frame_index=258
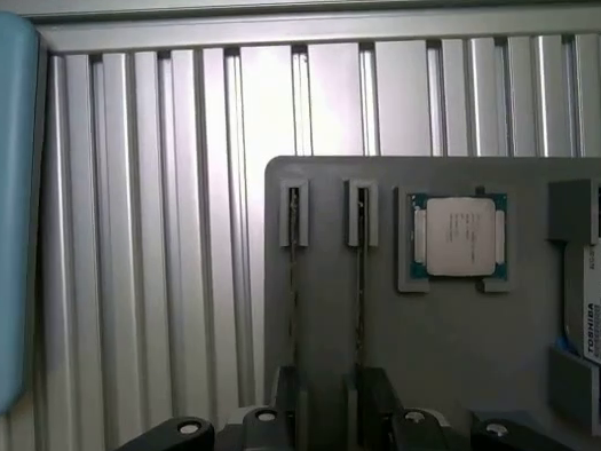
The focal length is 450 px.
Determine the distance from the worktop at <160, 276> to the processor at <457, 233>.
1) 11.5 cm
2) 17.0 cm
2

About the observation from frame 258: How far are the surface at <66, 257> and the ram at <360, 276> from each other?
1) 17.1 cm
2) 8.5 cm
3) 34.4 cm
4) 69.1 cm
1

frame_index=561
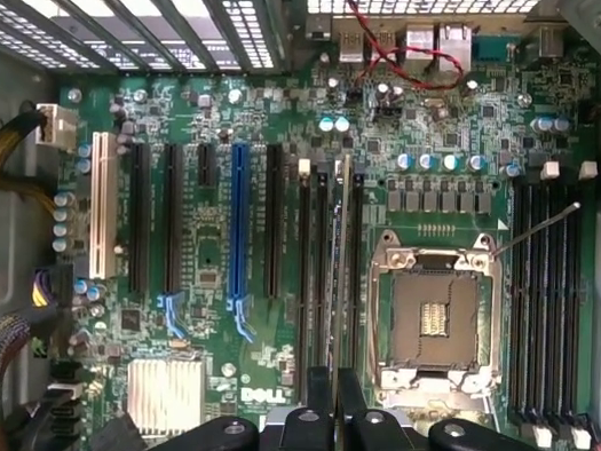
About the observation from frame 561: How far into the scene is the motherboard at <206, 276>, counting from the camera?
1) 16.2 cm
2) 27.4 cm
2

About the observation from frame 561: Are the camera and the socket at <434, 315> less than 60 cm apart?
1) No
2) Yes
2

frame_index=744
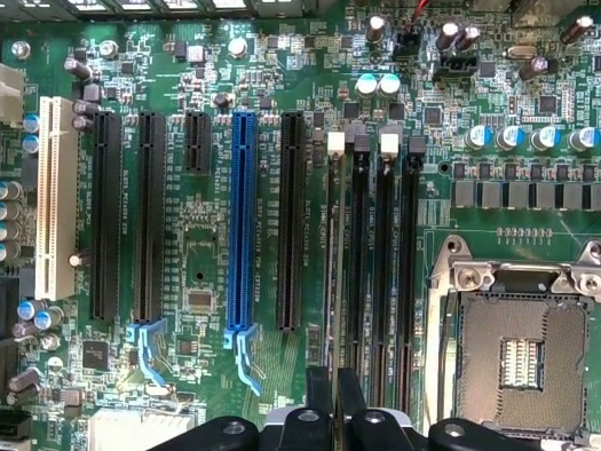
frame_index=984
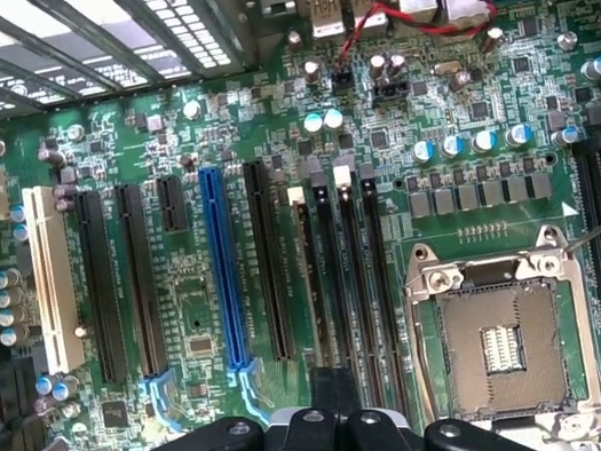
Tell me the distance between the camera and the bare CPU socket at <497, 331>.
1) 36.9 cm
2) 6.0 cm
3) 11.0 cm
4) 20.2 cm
4

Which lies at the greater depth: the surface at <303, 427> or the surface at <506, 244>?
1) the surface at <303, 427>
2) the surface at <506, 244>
2

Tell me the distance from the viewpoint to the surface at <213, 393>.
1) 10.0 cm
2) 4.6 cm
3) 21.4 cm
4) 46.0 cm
3

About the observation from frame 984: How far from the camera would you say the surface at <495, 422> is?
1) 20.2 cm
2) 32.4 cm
1

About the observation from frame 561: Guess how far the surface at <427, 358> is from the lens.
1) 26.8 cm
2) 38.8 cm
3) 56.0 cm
1

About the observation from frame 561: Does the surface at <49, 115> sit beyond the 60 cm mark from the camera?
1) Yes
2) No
2

